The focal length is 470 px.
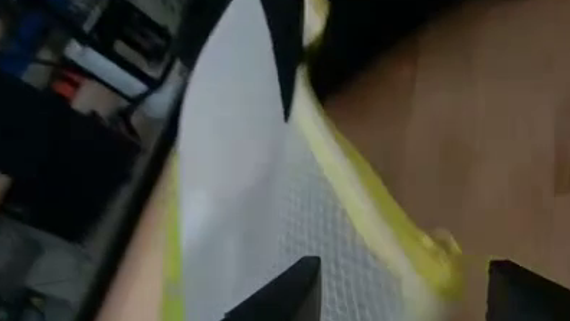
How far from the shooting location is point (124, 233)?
1.753 ft

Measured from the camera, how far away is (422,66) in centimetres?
30.5

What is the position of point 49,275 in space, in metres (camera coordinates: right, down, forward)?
(-1.259, 0.630, 2.665)

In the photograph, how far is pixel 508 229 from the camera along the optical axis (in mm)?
197

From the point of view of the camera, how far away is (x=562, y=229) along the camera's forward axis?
0.178 meters

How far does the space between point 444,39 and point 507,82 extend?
0.073 m

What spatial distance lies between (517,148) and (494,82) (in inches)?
1.98

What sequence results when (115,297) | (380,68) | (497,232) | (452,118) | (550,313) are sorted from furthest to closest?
(115,297) → (380,68) → (452,118) → (497,232) → (550,313)

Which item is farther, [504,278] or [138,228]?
[138,228]

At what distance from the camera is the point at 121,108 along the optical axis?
157.18 inches

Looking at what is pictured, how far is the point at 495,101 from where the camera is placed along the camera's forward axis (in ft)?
0.795

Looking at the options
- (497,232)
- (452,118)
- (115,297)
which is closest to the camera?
(497,232)

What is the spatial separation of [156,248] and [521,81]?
1.193ft

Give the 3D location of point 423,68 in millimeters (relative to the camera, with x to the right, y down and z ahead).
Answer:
(92, -61, 303)

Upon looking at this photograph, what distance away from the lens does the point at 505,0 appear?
0.278 m

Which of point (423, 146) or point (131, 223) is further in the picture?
point (131, 223)

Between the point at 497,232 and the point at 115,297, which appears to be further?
the point at 115,297

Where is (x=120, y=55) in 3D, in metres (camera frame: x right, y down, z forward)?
(-1.144, -0.733, 3.548)

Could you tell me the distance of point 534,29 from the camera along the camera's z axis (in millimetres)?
248

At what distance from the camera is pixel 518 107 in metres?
0.228

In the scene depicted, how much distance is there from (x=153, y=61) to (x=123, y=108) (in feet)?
1.793

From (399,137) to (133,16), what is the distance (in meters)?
3.693

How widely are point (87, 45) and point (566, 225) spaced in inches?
142.58
